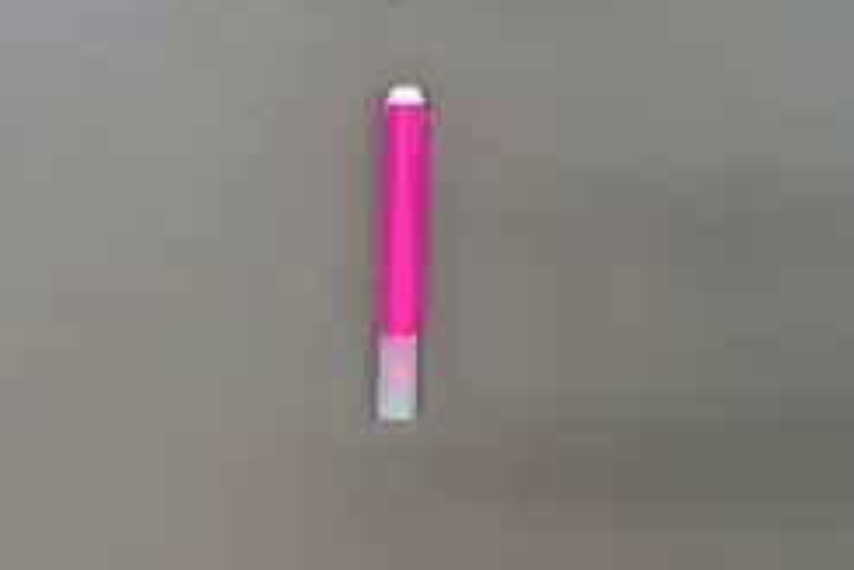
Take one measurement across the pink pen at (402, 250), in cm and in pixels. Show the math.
Physical size ≈ 13.4 cm
Endpoints: (397, 421), (408, 89)
Apparent size = √((408 − 397)² + (421 − 89)²) = 332 px
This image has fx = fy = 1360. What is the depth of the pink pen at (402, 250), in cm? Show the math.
Depth = focal length × physical size ÷ apparent size = 1360 × 13.4 ÷ 332 = 54.9 cm
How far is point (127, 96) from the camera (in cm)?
54.1
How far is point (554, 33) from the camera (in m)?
0.528
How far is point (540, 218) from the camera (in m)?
0.545
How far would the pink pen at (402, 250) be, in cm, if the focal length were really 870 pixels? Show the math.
Depth = focal length × physical size ÷ apparent size = 870 × 13.4 ÷ 332 = 35.1 cm
